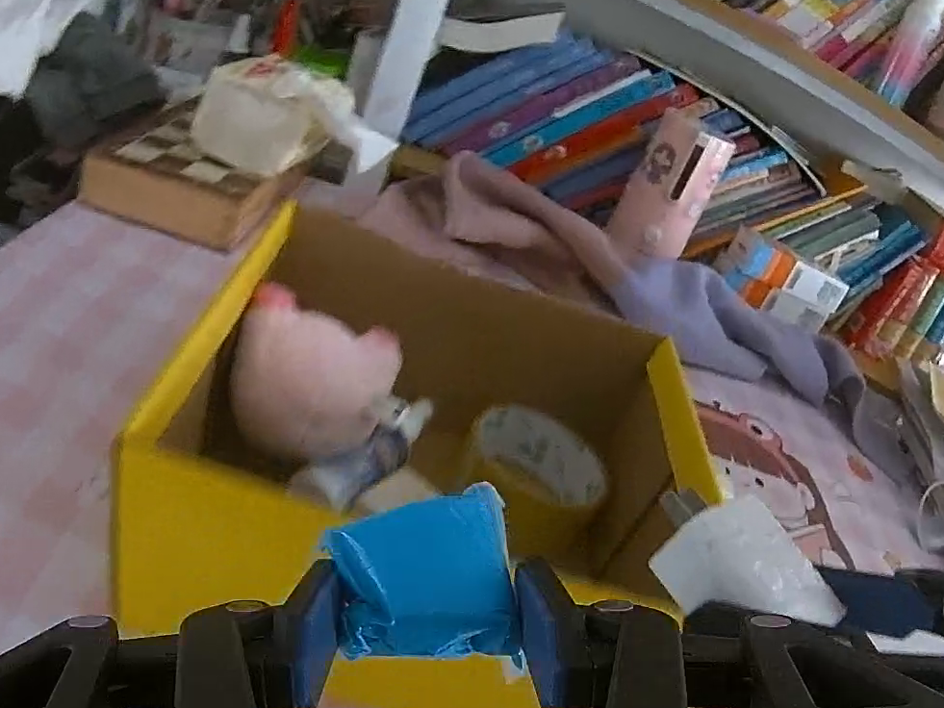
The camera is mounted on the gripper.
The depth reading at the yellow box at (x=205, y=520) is 227mm.
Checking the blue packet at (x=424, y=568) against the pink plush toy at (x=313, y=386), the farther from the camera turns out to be the pink plush toy.
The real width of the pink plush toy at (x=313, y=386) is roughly 72mm.
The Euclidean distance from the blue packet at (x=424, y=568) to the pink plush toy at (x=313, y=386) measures 202mm.
